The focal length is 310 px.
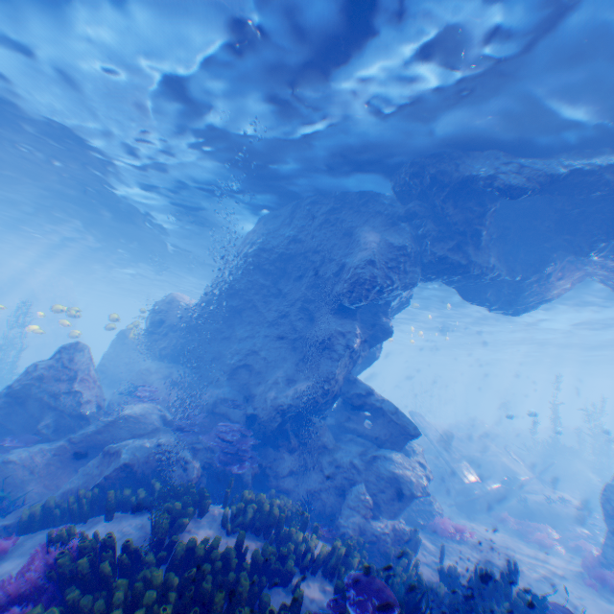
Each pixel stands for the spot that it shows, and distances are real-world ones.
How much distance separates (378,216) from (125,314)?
76.3m

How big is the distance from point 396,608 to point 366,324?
934 cm

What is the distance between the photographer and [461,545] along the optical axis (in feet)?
38.5

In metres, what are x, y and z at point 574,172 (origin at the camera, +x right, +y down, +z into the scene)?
(7.22, -3.64, 8.30)

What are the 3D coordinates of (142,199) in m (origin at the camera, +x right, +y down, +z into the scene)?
(-8.47, -5.56, 15.80)

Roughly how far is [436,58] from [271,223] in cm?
866

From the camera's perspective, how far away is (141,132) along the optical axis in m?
11.0

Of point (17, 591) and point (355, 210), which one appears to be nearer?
point (17, 591)

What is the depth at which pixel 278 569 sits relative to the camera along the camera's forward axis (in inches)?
233

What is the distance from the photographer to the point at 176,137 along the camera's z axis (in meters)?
11.0

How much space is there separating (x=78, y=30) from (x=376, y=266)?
34.1 ft

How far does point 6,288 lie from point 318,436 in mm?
41530

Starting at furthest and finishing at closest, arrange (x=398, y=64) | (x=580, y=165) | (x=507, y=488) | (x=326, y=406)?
(x=507, y=488), (x=326, y=406), (x=580, y=165), (x=398, y=64)

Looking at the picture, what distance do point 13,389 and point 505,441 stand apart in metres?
44.1

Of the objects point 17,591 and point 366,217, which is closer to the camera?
point 17,591

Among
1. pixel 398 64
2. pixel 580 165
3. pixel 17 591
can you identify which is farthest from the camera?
pixel 580 165

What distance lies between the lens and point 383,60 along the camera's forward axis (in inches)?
287

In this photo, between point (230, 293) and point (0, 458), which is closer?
point (0, 458)

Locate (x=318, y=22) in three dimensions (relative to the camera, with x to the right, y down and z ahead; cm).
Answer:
(26, -621, 670)

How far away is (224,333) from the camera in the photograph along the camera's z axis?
1442cm

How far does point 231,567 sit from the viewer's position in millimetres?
4938

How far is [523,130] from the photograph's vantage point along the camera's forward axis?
336 inches

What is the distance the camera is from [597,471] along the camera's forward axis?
25.5 metres
